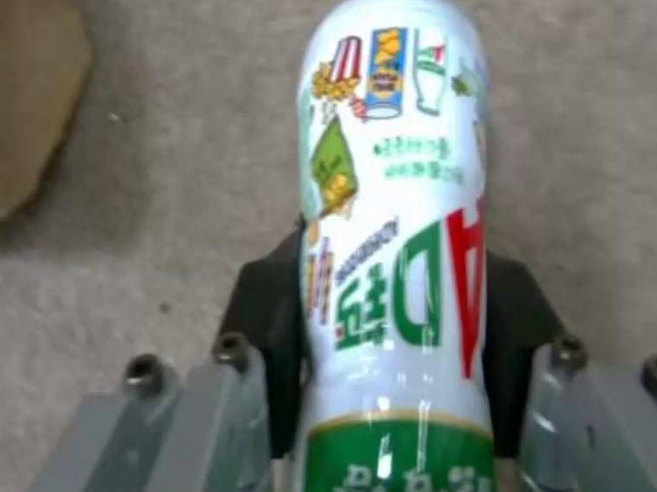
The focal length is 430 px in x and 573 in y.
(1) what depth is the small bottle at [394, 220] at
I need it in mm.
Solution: 95 mm
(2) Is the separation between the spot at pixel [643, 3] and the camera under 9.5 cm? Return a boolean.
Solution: false
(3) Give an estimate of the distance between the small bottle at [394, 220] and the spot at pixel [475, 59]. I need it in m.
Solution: 0.044 m
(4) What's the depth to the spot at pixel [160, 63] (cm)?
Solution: 18.8 cm
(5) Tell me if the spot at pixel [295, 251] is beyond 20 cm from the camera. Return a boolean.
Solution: false
